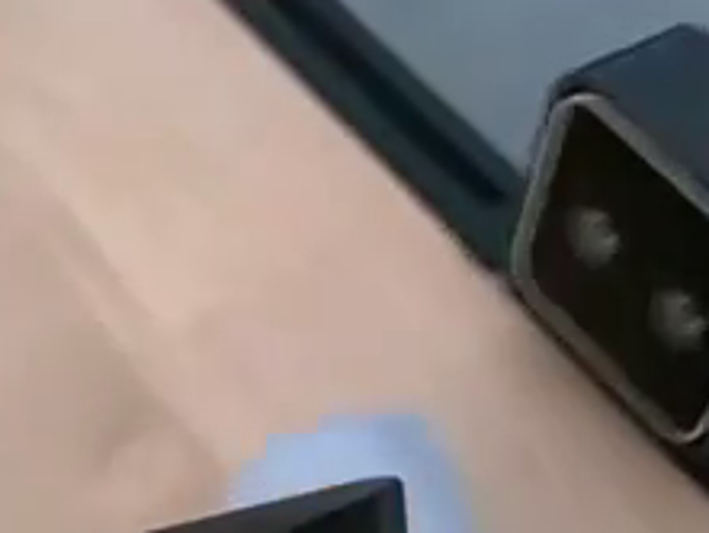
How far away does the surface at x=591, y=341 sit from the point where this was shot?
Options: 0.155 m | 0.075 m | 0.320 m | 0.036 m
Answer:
0.155 m
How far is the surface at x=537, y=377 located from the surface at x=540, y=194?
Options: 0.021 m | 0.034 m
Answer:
0.034 m
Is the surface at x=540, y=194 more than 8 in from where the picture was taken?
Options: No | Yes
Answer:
No
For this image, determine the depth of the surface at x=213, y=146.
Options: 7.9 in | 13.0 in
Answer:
7.9 in
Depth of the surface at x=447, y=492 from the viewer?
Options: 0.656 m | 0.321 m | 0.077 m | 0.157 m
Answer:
0.157 m
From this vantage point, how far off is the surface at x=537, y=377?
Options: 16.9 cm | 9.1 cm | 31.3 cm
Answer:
16.9 cm
